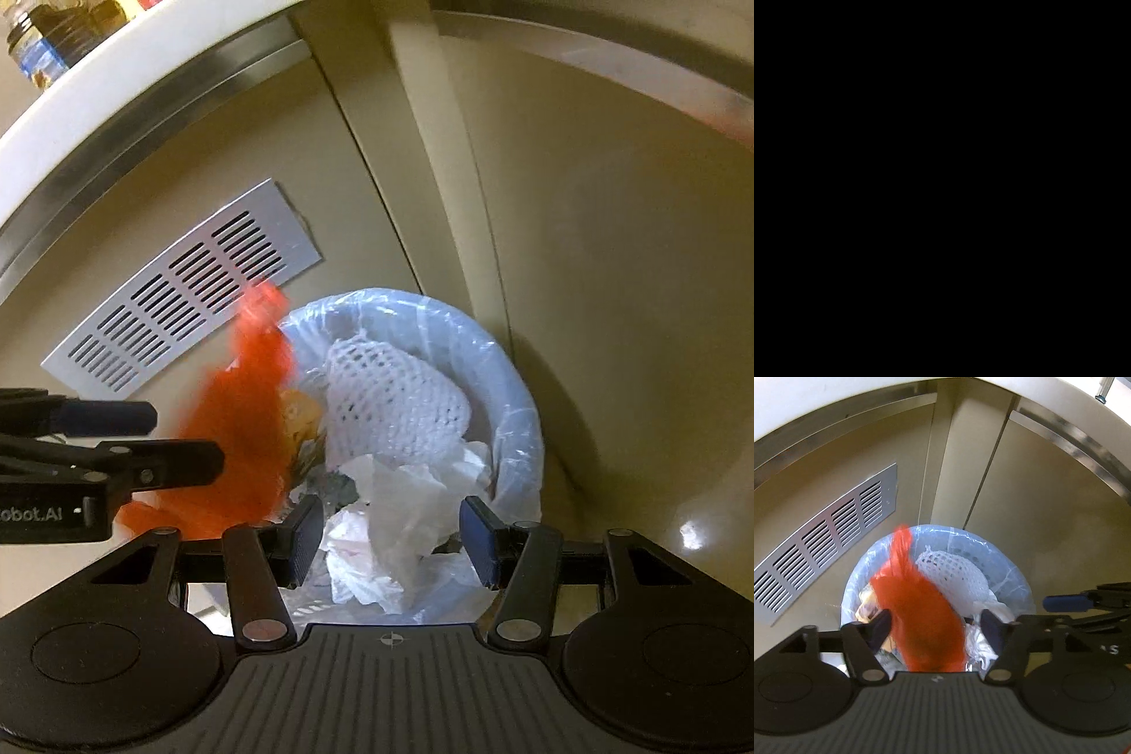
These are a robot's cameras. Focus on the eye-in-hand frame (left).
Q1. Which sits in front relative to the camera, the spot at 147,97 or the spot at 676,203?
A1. the spot at 676,203

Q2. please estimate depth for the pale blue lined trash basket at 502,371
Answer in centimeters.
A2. 24.3cm

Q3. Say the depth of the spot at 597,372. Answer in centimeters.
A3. 22.0cm

